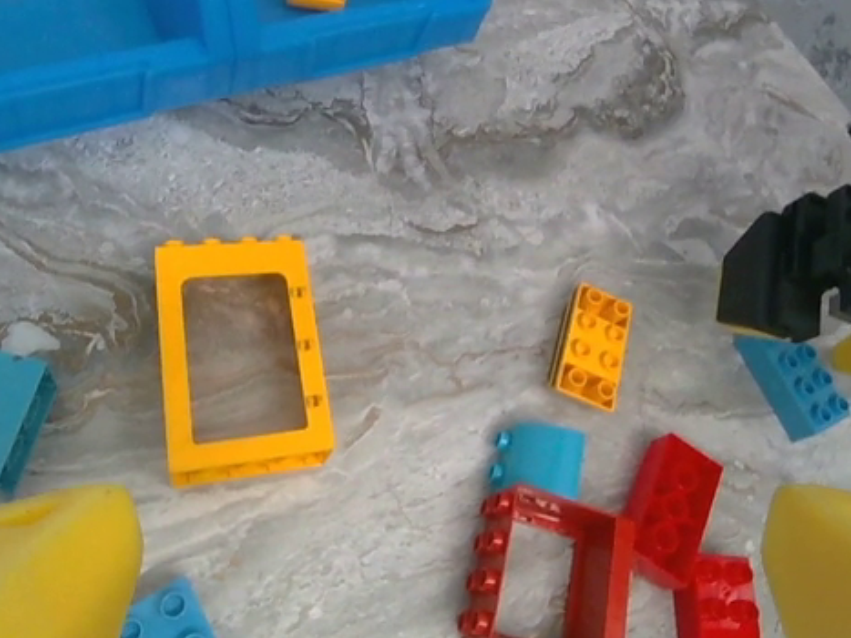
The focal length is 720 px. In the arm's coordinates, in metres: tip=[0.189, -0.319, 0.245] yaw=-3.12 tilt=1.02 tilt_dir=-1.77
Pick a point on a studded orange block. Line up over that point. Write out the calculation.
Studded orange block: pixel (594, 347)
Where the gripper would land: (261, 626)
Error right in the image: about 0.148 m
Error up in the image: about 0.129 m
Image right, in the arm's axes = (cos(yaw), sin(yaw)) = (cos(-3.12), sin(-3.12)) = (-1.000, -0.022)
Image up, in the arm's axes = (-sin(yaw), cos(yaw)) = (0.022, -1.000)
Move = error right * image right + error up * image up = 0.148 * (-1.000, -0.022) + 0.129 * (0.022, -1.000) = (-0.145, -0.132) m
Goal = tip + move = (0.189, -0.319) + (-0.145, -0.132) = (0.044, -0.451) m
Length of the move = sqrt((-0.145)^2 + (-0.132)^2) = 0.196 m
Already lined up (within 0.02 m)? 0.196 >= 0.02, so no
